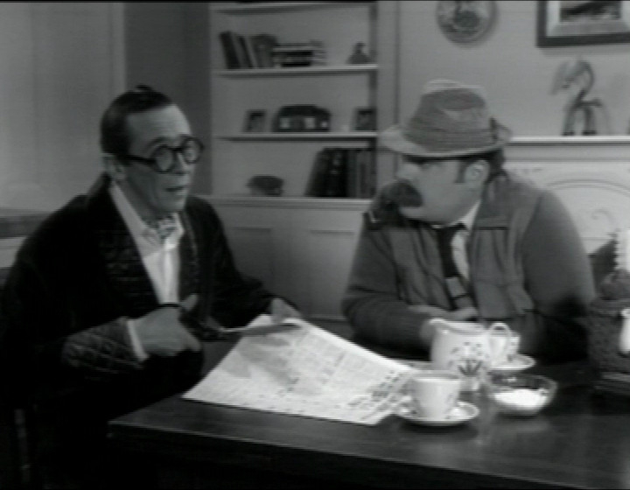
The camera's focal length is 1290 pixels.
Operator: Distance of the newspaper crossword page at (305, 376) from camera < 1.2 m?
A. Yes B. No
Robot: B.
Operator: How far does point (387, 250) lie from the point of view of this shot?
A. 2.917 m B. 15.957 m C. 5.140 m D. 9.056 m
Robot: A.
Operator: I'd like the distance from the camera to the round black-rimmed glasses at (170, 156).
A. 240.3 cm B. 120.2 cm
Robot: A.
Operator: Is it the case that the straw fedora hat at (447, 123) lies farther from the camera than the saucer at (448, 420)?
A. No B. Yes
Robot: B.
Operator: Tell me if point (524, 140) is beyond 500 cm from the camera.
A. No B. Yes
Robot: A.
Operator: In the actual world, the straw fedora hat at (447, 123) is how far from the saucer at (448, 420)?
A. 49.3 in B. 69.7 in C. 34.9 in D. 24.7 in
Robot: C.
